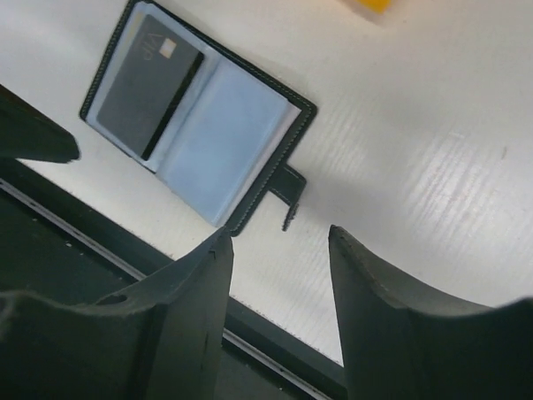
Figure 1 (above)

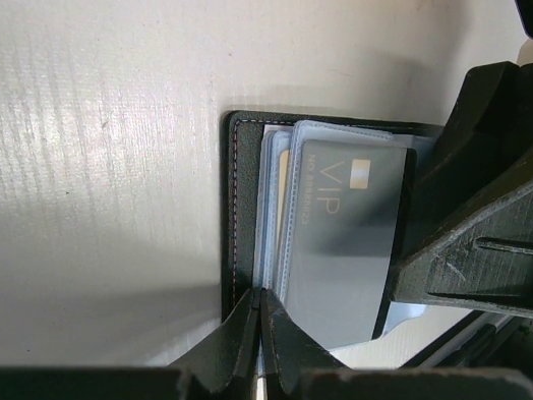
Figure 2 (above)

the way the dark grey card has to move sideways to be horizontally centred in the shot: left.
